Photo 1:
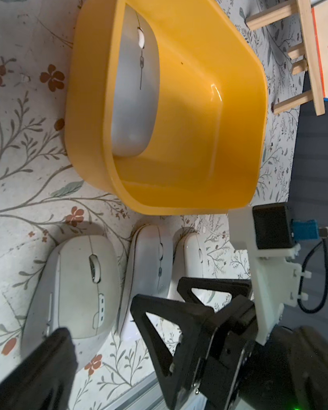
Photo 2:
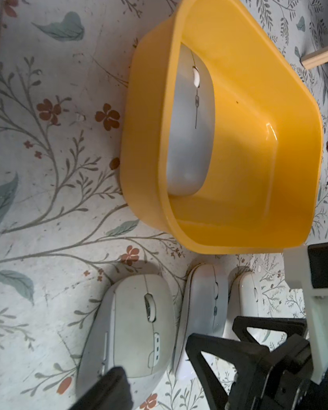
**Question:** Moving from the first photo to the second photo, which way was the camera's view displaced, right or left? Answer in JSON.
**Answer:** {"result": "left"}

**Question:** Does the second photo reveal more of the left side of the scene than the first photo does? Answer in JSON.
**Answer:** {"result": "yes"}

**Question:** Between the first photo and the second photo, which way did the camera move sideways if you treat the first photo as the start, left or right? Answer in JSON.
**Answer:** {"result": "left"}

